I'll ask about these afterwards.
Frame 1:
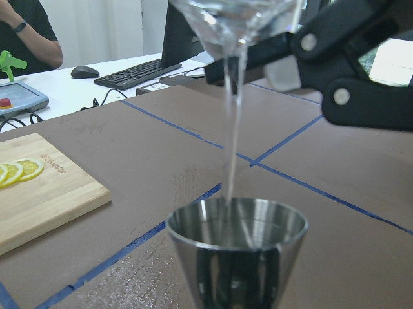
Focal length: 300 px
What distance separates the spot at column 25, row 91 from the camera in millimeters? 953 millimeters
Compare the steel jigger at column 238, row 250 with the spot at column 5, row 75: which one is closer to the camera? the steel jigger at column 238, row 250
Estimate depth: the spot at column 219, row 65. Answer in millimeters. 123 millimeters
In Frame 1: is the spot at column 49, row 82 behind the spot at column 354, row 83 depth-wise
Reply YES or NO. YES
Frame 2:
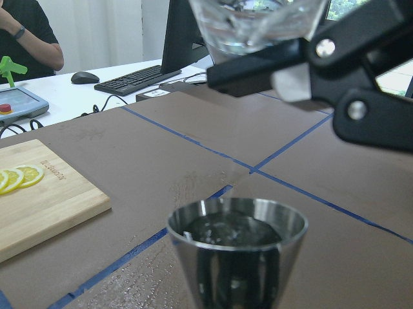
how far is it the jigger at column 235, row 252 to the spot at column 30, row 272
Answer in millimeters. 321 millimeters
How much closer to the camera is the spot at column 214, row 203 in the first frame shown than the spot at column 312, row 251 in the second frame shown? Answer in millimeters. 239 millimeters
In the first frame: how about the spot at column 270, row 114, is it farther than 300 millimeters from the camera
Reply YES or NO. YES
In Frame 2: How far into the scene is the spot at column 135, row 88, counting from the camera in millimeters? 1177 millimeters
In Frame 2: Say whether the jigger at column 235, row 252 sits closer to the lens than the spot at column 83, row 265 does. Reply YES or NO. YES
